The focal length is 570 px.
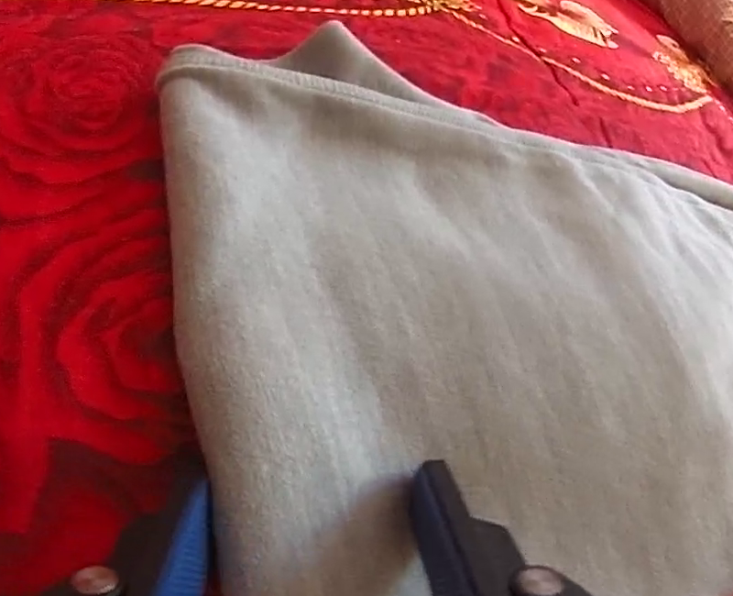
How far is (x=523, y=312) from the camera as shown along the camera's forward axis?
5.85 inches

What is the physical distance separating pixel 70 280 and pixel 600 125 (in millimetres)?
260

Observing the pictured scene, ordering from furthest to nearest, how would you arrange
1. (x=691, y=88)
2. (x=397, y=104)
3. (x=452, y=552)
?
(x=691, y=88) > (x=397, y=104) > (x=452, y=552)

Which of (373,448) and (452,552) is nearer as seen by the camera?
(452,552)

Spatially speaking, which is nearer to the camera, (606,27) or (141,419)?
(141,419)

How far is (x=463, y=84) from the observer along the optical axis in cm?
24.0

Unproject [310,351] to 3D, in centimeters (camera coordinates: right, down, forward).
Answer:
(-1.2, 1.2, 12.3)

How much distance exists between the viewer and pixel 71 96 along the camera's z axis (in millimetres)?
155

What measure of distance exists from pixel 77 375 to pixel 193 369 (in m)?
0.027

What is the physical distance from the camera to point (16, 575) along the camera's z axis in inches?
3.28

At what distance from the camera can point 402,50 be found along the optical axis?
241mm

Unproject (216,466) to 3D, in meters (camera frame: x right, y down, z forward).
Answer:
(-0.030, 0.034, 0.106)

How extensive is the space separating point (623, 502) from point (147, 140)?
0.167m

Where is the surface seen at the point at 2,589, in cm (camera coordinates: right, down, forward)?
(-6.9, 5.6, 8.1)

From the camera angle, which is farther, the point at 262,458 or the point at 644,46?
the point at 644,46

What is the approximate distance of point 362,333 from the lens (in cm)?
13.1

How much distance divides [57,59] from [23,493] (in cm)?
14.9

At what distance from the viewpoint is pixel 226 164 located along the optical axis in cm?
13.9

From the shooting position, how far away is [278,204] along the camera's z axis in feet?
0.462

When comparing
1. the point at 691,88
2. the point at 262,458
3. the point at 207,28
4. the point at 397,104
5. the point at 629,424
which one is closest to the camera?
the point at 262,458

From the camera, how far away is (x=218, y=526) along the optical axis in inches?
3.96

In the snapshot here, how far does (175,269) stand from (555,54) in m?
0.295

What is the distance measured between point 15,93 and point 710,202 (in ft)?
0.980
